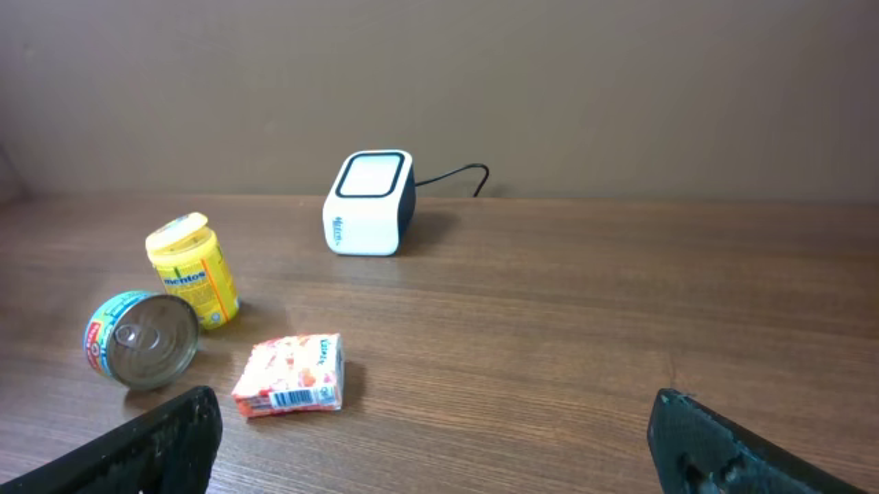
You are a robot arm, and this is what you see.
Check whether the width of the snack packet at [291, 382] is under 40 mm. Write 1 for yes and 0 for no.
0
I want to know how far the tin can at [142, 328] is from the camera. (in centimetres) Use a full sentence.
From the lens, the tin can at [142, 328] is about 33.7 cm away.
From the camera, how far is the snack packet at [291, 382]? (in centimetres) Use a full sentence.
The snack packet at [291, 382] lies at roughly 30.9 cm from the camera.
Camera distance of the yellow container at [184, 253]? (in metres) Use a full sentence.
Along the camera's viewing axis, the yellow container at [184, 253] is 0.381 m out.
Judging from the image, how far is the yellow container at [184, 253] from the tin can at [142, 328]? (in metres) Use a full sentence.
The estimated distance from the tin can at [142, 328] to the yellow container at [184, 253] is 0.072 m.
